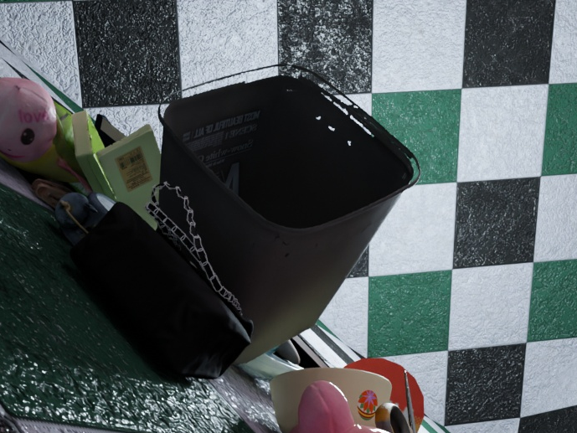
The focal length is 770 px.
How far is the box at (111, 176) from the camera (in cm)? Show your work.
Opposite edges: (148, 124), (148, 224)
True size ~ 11.4 cm
Apparent size = 224 - 124 = 100 px
Depth = focal length * true size / apparent size = 770 * 11.4 / 100 = 87.8 cm
